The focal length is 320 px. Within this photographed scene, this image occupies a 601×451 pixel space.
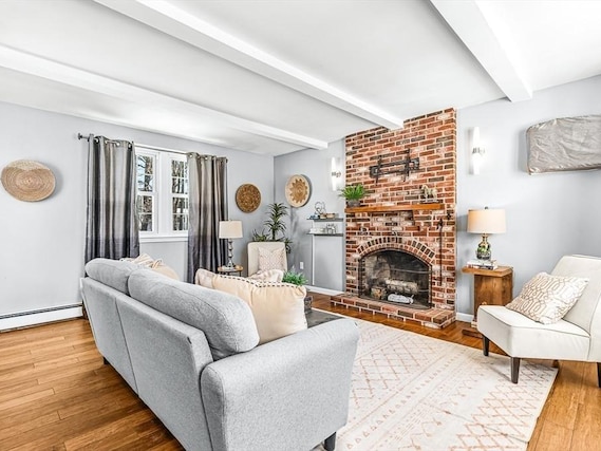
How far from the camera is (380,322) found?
149 inches

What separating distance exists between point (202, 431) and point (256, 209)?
4863mm

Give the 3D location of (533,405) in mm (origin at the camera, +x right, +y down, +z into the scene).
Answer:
(1497, 1151, 2045)

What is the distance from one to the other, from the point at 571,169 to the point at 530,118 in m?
0.69

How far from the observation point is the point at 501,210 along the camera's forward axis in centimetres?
330

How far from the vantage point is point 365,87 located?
3270 millimetres

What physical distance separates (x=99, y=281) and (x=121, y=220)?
7.03 ft

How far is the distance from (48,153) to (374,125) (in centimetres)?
416

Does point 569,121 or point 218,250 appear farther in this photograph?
point 218,250

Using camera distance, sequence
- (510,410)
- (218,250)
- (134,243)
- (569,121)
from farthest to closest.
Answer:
(218,250)
(134,243)
(569,121)
(510,410)

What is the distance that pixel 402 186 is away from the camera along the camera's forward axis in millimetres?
4372

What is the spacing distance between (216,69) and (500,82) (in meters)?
2.65

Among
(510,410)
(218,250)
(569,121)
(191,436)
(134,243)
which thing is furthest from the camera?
(218,250)

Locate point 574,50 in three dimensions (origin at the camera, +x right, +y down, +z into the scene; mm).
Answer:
(2240, -1436, 2610)

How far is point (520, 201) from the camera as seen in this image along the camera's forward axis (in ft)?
11.4

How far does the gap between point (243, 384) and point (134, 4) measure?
2169 mm

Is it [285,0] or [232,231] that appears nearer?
[285,0]

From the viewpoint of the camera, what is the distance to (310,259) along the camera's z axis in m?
5.65

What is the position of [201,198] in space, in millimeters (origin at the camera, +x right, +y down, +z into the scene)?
(-1587, -439, 5125)

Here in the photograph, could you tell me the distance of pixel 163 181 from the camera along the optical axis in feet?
16.0

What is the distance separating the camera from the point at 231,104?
3.71m

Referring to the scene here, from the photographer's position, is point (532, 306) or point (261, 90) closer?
point (532, 306)

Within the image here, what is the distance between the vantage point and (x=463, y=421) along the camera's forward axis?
1.89 m
